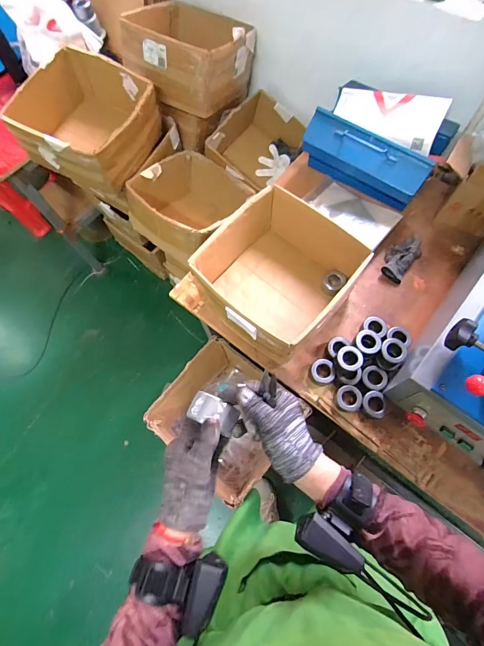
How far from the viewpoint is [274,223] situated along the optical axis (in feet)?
3.00

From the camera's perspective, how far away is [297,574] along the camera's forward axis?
1.387 ft

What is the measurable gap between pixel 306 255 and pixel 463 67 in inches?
22.29

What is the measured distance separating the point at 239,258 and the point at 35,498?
4.298 ft

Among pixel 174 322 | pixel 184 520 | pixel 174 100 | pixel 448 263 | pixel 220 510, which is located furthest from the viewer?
pixel 174 322

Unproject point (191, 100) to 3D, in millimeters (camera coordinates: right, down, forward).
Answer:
(-156, -691, 1006)

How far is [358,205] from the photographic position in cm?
95.3

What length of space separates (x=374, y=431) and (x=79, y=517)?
49.40 inches

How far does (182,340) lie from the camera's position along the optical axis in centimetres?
152.7

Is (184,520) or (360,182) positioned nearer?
(184,520)

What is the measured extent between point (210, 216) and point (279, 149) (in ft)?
1.21

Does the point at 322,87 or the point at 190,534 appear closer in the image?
the point at 190,534

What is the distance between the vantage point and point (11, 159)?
1.08 metres

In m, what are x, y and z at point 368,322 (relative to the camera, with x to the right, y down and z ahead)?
(0.326, -0.002, 0.832)

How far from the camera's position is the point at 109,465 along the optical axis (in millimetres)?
1396

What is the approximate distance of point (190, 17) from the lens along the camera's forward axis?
3.621ft

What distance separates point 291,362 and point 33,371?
4.341 feet

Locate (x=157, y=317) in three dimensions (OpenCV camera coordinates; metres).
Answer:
(-0.409, -0.029, 1.565)

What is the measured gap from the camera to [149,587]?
33.3 cm

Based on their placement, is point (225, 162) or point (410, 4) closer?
point (410, 4)

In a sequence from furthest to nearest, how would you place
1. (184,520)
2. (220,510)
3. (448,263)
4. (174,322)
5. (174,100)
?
1. (174,322)
2. (174,100)
3. (448,263)
4. (220,510)
5. (184,520)

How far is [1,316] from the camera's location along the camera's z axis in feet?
5.36

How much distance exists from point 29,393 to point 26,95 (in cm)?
117.3
